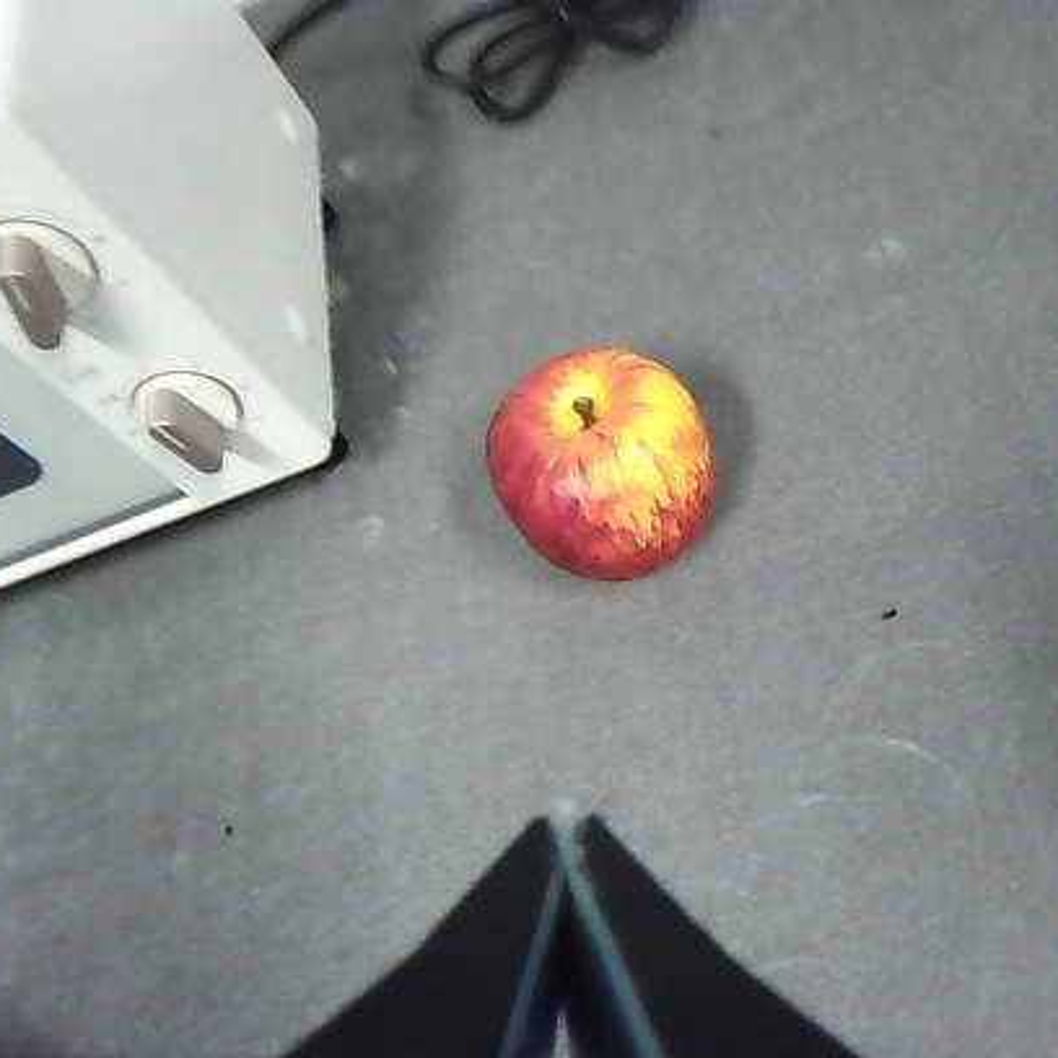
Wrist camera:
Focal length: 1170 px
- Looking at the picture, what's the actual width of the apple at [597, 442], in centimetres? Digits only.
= 7.0
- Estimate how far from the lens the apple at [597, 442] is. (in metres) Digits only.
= 0.367
